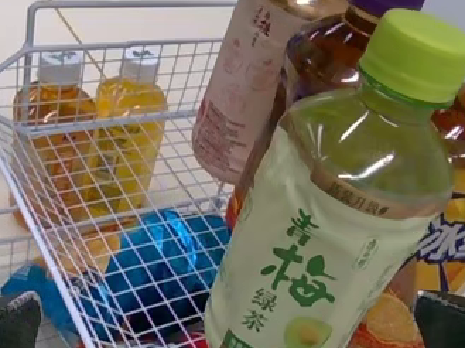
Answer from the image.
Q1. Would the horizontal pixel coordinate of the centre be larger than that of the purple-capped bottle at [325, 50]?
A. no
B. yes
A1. A.

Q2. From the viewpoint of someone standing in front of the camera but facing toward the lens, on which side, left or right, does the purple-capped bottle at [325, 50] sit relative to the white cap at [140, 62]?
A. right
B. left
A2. B.

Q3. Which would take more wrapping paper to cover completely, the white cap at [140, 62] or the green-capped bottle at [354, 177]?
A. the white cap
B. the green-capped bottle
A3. B.

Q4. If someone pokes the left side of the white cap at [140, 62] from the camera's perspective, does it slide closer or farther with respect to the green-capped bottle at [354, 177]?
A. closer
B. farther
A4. A.

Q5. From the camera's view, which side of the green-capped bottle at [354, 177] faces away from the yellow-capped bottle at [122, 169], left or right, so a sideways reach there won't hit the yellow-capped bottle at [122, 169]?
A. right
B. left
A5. A.

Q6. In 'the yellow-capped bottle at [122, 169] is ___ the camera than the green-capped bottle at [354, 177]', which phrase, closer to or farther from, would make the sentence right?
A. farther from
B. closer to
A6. A.

